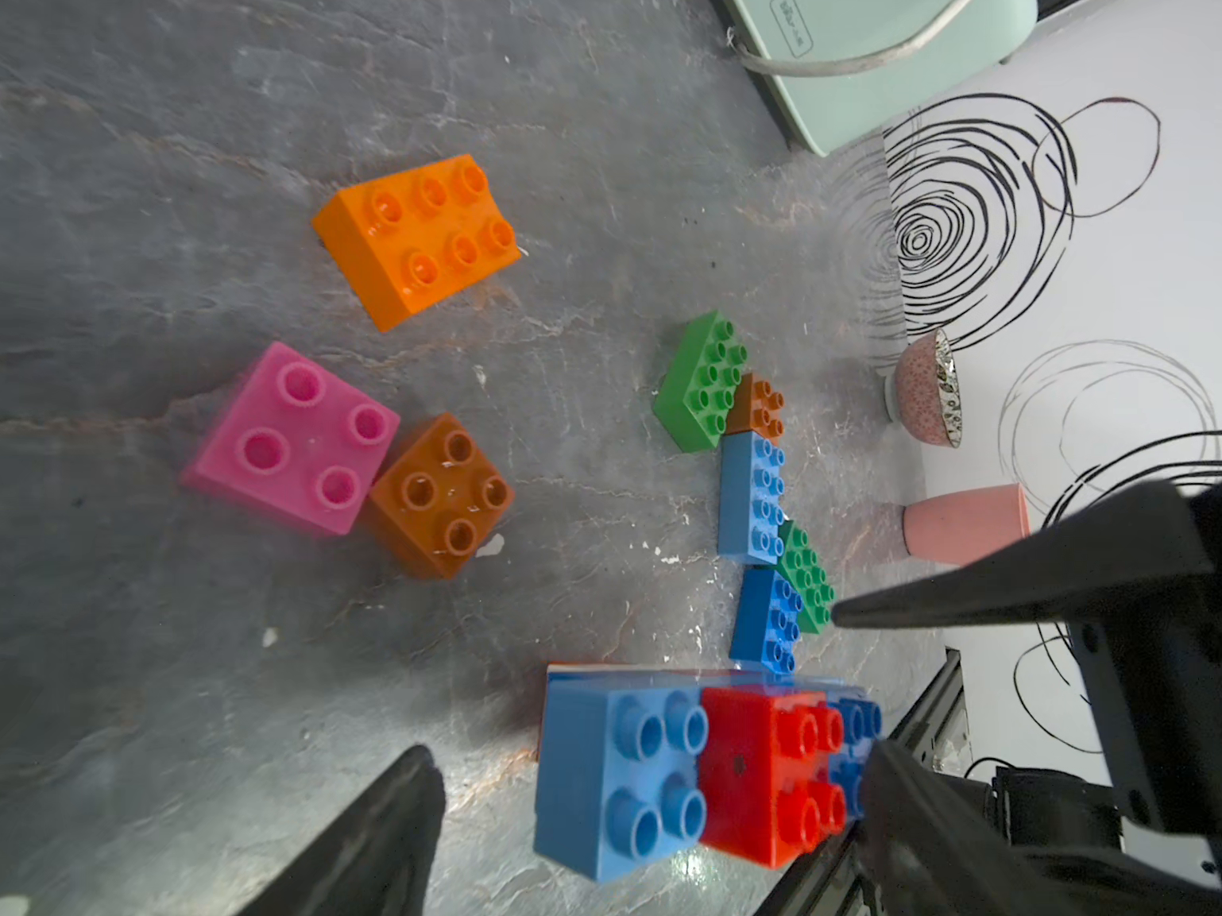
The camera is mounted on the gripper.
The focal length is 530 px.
Input: If you tore the picture into two strips with a vertical tear separating the pink square from the light blue brick at (620, 805), which strip would the light blue brick at (620, 805) be on, the right or left strip?
Output: right
Input: If pixel size alone were used to judge real size, would that method overestimate or underestimate the pink square relative to the green brick at (694, 401)?
Output: overestimate
Input: Advising a photographer using on-camera flash on two matching objects: which risks being overexposed, the green brick at (694, 401) or the pink square?
Output: the pink square
Input: If I nudge the light blue brick at (620, 805) away from the pink square, which way does it travel in the photo, right or left?
Output: right
